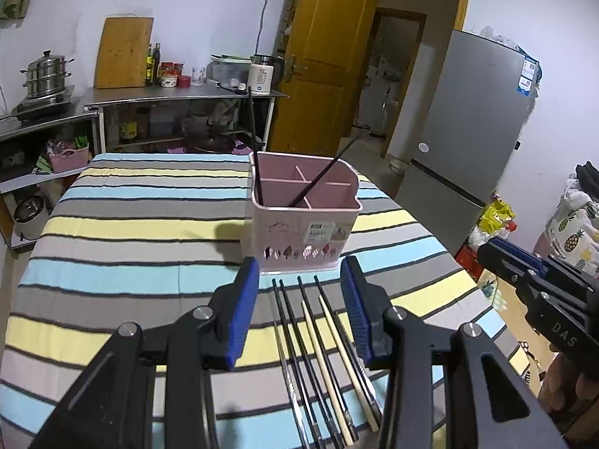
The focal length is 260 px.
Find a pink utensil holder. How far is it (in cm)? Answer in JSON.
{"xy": [304, 221], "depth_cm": 31.9}
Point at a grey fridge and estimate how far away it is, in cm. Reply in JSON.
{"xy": [466, 126], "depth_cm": 102.5}
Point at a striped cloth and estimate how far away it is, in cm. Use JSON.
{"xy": [133, 244], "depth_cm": 32.2}
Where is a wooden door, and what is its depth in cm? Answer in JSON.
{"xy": [323, 46], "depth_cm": 163.6}
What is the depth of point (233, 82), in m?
1.481
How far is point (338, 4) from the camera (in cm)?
149.5
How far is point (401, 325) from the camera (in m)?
0.070
